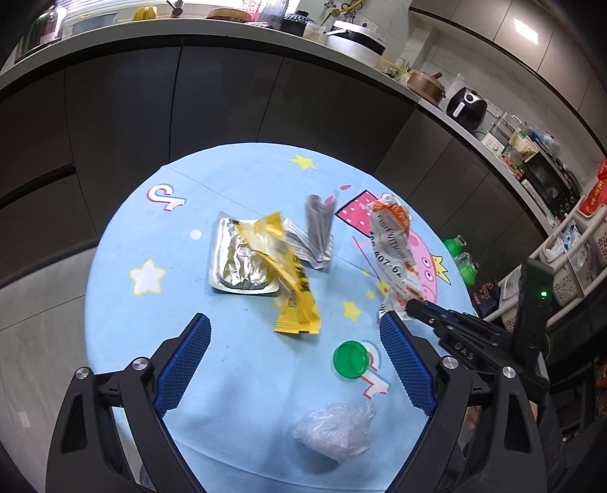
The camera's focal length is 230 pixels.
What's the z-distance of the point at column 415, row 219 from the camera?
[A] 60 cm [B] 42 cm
B
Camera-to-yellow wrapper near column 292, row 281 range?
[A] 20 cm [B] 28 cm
A
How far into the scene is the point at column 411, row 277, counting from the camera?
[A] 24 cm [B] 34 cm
A
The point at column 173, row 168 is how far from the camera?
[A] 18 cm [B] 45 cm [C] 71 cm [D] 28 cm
D
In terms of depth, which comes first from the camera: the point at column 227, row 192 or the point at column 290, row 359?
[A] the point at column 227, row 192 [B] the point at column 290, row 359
B
